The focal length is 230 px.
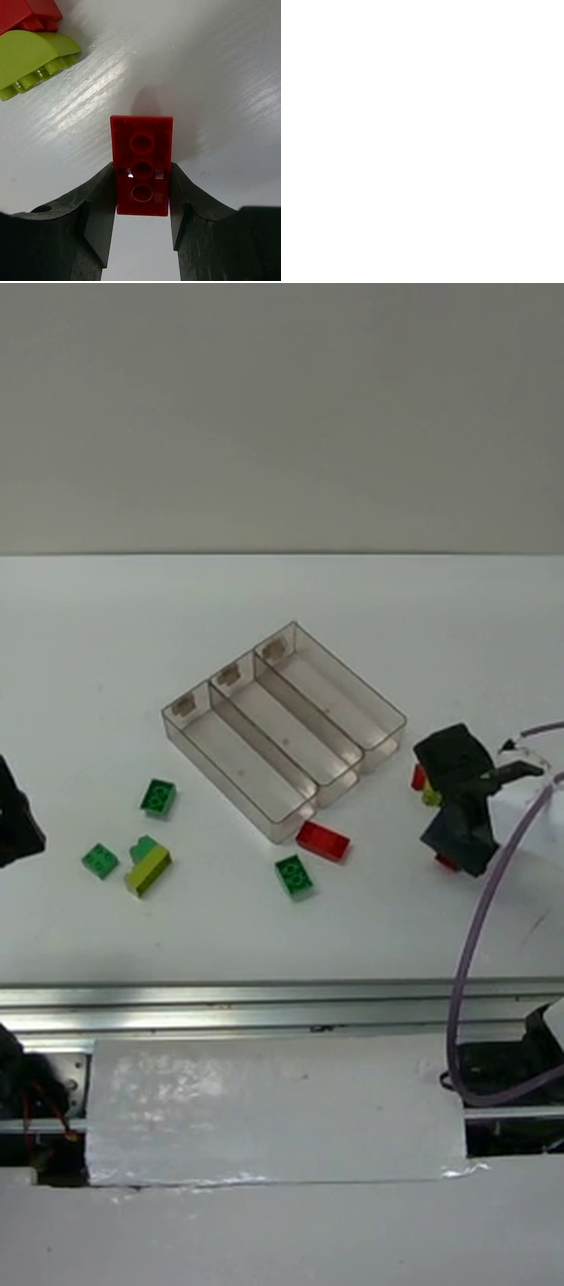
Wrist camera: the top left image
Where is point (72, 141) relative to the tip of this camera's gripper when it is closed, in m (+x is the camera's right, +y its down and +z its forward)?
(-0.048, -0.017, 0.010)

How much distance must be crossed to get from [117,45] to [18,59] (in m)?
0.052

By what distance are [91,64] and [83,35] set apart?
0.053 feet

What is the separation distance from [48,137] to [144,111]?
0.069m

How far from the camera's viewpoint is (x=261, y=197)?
160mm

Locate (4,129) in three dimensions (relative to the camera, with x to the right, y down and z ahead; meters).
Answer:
(-0.093, -0.008, 0.162)

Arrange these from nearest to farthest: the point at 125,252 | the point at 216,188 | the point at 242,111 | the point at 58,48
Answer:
the point at 58,48 < the point at 242,111 < the point at 216,188 < the point at 125,252

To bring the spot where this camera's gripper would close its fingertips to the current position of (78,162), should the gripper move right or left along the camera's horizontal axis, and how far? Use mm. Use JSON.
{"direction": "left", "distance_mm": 46}

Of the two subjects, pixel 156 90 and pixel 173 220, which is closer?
pixel 173 220

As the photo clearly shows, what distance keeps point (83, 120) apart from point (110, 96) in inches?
0.97

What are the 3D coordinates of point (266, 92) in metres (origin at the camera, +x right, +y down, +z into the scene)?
(0.074, -0.028, 0.131)

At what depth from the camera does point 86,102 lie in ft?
0.482

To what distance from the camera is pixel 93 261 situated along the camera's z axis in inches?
3.46

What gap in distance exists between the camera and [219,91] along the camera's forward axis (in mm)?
134

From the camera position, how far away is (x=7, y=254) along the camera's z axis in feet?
0.141

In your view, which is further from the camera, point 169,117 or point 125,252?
point 125,252

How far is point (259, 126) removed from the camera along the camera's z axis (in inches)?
5.49

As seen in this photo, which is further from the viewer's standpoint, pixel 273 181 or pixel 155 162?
pixel 273 181

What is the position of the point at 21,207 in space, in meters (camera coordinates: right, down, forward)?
(-0.096, 0.054, 0.190)

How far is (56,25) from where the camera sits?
125 mm

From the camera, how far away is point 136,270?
20.6cm

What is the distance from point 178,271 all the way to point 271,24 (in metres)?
0.129

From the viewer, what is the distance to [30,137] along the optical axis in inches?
6.38

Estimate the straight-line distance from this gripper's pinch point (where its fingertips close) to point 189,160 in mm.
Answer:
33

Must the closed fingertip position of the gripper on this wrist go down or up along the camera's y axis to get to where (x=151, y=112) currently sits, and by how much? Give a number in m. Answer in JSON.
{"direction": "up", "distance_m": 0.036}

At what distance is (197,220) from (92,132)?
111 millimetres

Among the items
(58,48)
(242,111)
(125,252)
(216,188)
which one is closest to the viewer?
(58,48)
